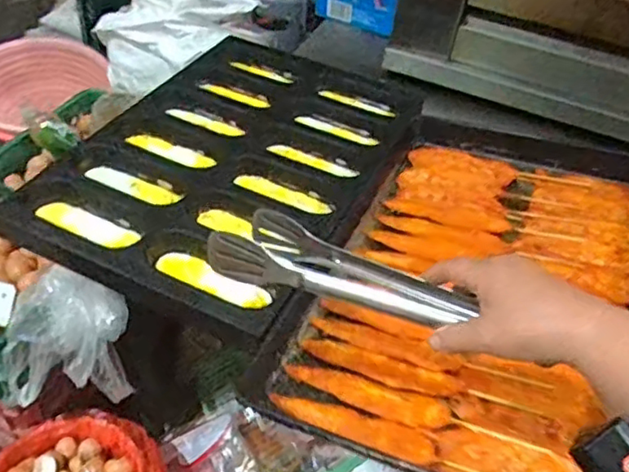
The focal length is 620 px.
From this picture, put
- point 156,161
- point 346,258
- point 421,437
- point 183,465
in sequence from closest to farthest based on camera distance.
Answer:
1. point 346,258
2. point 421,437
3. point 156,161
4. point 183,465

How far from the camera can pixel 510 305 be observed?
40.7cm

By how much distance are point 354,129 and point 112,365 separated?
571 millimetres

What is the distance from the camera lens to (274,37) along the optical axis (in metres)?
1.63

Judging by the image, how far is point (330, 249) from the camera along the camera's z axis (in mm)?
542

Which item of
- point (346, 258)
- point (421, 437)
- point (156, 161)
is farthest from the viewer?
point (156, 161)

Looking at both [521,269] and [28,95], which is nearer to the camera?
[521,269]

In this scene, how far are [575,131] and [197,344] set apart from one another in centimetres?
92.2

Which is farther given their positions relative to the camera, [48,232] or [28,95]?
[28,95]

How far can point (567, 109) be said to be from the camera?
1204mm

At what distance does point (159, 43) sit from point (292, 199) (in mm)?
597

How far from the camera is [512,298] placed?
40.6 centimetres

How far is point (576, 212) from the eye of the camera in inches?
35.33

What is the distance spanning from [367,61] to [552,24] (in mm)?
360

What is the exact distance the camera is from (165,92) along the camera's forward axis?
105.6cm

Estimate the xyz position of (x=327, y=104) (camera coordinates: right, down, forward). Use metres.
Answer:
(0.024, -0.230, 1.084)

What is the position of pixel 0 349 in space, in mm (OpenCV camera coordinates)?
(-480, 173, 949)

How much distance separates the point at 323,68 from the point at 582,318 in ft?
2.79

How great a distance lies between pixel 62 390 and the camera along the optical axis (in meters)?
1.17

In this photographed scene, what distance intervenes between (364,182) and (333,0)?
0.63 metres

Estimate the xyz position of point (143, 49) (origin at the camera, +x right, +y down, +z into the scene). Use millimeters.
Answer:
(-367, -401, 1332)

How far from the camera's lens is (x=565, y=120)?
1226mm

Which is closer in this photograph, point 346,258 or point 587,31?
point 346,258
